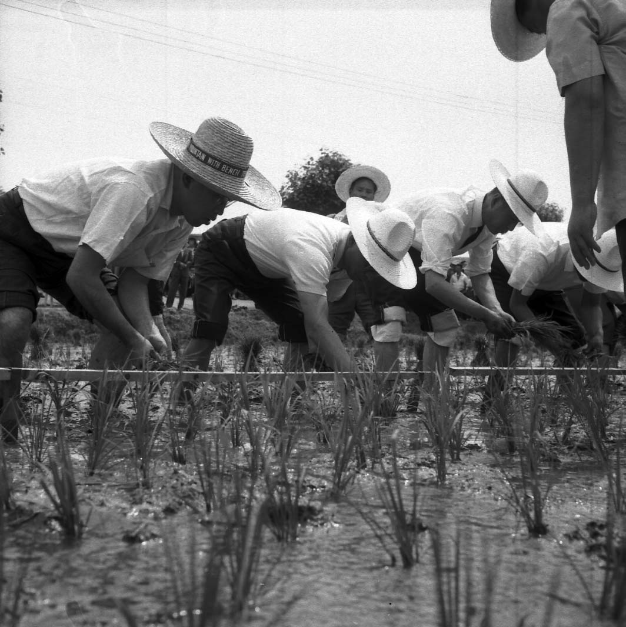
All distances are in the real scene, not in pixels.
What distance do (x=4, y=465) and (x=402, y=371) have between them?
2232mm

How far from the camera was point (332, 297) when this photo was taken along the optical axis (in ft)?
13.7

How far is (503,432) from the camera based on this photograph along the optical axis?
2383 mm

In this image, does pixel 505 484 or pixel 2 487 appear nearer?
pixel 2 487

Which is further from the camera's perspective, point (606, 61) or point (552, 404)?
point (552, 404)

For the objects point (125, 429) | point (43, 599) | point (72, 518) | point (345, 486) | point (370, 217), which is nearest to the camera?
point (43, 599)

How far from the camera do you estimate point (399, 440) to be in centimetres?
242

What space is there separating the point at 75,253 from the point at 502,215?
1.85 metres

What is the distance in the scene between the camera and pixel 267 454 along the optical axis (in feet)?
6.06

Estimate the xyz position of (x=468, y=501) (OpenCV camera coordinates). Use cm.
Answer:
(33, 40, 167)

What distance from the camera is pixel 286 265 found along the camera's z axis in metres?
3.15

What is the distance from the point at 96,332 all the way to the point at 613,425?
17.5 ft

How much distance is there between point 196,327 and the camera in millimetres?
3299

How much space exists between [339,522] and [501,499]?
0.38 meters

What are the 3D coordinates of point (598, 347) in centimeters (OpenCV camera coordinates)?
(139, 17, 385)

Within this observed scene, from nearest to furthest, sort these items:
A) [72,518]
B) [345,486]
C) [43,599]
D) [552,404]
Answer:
[43,599], [72,518], [345,486], [552,404]

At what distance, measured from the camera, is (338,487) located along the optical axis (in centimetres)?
169

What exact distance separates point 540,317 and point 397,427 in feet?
5.23

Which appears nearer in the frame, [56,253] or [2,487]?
[2,487]

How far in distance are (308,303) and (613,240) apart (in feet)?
5.17

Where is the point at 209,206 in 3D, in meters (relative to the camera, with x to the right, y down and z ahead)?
(-0.36, -0.37, 2.74)

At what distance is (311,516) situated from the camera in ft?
4.96

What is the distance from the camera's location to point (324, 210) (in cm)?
1842
